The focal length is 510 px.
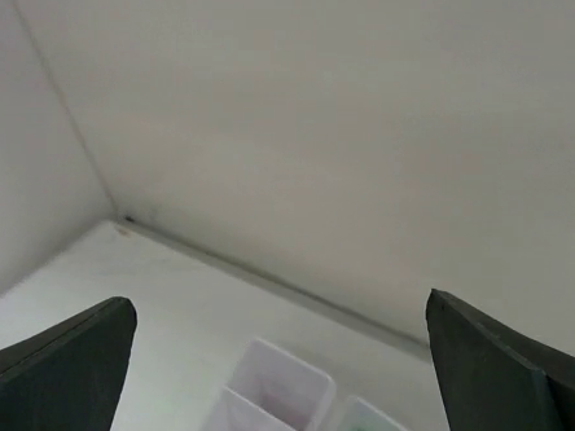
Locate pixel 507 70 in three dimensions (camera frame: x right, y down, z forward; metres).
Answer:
(0.158, -0.104, 0.368)

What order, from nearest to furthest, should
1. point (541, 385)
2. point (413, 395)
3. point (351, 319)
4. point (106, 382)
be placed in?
point (541, 385)
point (106, 382)
point (413, 395)
point (351, 319)

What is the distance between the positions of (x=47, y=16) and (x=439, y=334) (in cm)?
72.8

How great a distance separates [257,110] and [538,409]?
50.1 cm

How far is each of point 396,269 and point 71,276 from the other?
19.74 inches

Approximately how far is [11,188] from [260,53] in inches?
19.46

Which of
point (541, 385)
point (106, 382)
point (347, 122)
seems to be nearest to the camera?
point (541, 385)

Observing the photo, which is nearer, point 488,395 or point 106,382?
point 488,395

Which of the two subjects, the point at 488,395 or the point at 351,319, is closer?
the point at 488,395

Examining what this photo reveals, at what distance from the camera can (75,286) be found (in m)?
0.762

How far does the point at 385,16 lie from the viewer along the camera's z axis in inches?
15.80

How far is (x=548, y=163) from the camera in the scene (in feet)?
1.272

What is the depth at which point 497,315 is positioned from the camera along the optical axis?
20.11 inches

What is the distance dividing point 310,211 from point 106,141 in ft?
1.256

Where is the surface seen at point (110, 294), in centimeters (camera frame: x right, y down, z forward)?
(-25.5, 11.4, 73.8)

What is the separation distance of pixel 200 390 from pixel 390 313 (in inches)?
9.59

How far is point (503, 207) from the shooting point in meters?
0.436

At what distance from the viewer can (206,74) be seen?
567mm

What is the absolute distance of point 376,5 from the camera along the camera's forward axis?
40.1 cm

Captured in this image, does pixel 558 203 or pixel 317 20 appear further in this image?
pixel 317 20

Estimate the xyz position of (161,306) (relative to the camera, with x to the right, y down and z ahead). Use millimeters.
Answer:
(-174, 125, 703)

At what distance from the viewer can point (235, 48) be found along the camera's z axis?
518mm

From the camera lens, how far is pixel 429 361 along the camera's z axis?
579 mm
